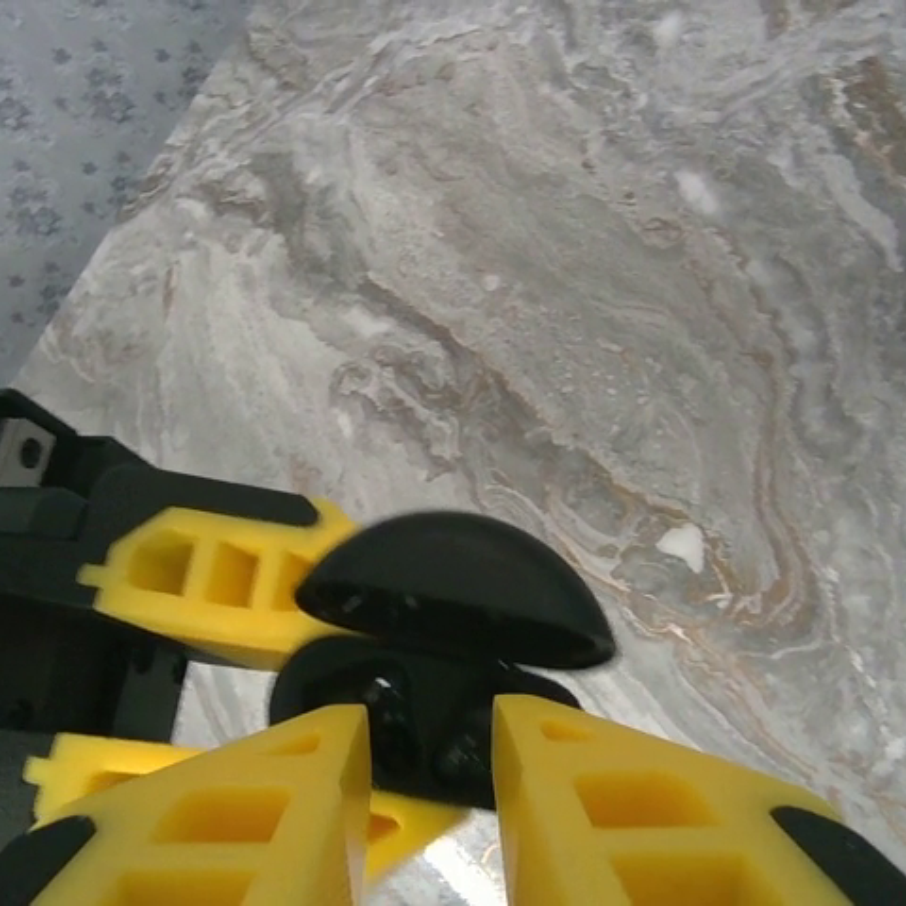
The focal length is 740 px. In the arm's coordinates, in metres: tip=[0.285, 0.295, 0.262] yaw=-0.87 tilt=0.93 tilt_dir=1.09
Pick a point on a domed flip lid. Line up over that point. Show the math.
Domed flip lid: at (453, 584)
Going straight down, the gripper lands at: (467, 734)
Offset right in the image ≈ 0.003 m
Offset up in the image ≈ 0.019 m
Image right, in the arm's axes = (cos(yaw), sin(yaw)) = (cos(-0.87), sin(-0.87)) = (0.645, -0.764)
Image up, in the arm's axes = (-sin(yaw), cos(yaw)) = (0.764, 0.645)
Move = offset right × image right + offset up × image up = 0.003 × (0.645, -0.764) + 0.019 × (0.764, 0.645) = (0.016, 0.010) m
New position = tip + move = (0.285, 0.295) + (0.016, 0.010) = (0.301, 0.305) m
Distance to move = √(0.016² + 0.010²) = 0.019 m
Lined up before moving (within 0.02 m)? 0.019 < 0.02, so yes
